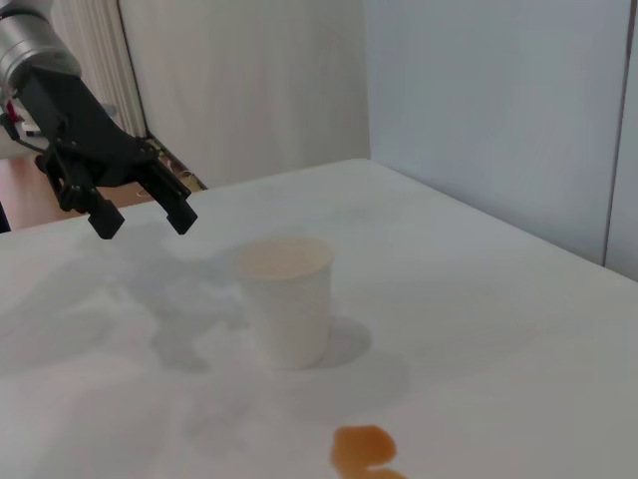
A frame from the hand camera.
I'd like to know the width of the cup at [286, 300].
6.1 cm
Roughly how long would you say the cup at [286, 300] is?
9.7 cm
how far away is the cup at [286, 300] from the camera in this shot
40.4 cm
